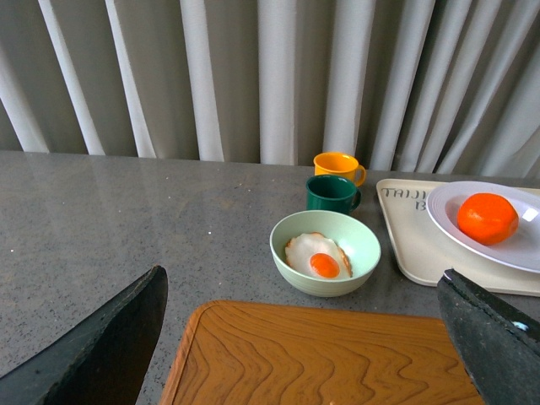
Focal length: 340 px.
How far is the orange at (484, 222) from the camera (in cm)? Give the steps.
Actual size ≈ 7.1 cm
Opposite edges: (474, 239), (502, 197)
Size in the image = √((502 − 474)² + (239 − 197)²) = 50 px
Distance = focal length × actual size ÷ size in the image = 340 × 7.1 ÷ 50 = 48.3 cm
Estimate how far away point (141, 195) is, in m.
0.590
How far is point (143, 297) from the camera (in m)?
0.083
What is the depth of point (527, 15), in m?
0.505
